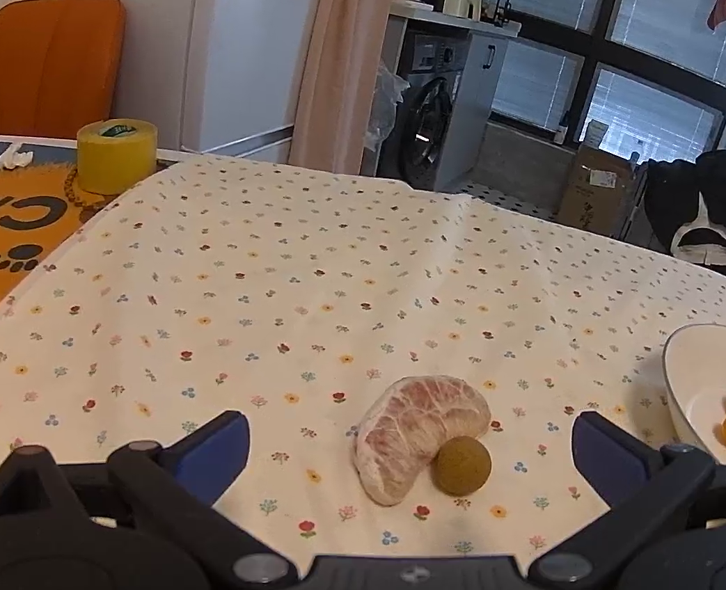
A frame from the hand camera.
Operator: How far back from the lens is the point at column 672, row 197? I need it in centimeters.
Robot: Its depth is about 108.0 cm.
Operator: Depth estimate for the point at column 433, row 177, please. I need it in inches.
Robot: 88.9 in, roughly.
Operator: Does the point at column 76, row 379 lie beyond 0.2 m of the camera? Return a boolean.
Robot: true
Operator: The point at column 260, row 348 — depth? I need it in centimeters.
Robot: I'd estimate 28.9 cm.
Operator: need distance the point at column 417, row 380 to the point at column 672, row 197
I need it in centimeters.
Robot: approx 112.6 cm
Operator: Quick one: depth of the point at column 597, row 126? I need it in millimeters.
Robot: That's 2460 mm.
